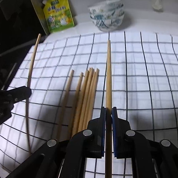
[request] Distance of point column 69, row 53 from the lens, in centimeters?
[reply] Roughly 32.4 cm from the viewpoint.
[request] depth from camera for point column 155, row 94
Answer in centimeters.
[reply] Roughly 19.2 cm from the viewpoint.
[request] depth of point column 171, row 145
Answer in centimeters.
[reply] Point column 171, row 145 sits about 5.3 cm away.
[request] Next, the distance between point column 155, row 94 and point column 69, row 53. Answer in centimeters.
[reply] Looks like 25.9 cm.
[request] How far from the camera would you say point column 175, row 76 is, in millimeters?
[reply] It's 197 mm away.
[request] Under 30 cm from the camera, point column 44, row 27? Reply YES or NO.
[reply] NO
